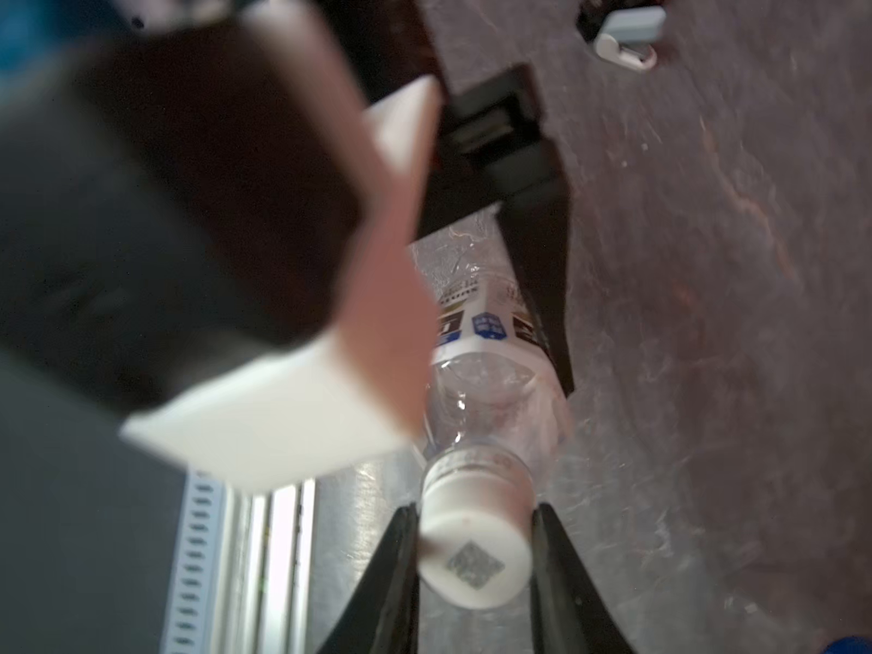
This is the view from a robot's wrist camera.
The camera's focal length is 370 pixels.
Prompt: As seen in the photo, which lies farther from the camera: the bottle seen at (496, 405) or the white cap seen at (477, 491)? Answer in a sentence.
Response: Between the bottle seen at (496, 405) and the white cap seen at (477, 491), the more distant from the lens is the bottle.

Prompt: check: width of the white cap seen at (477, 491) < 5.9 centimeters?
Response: yes

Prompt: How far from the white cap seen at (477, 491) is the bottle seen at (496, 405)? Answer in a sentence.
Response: The Euclidean distance from the bottle seen at (496, 405) to the white cap seen at (477, 491) measures 3 centimeters.

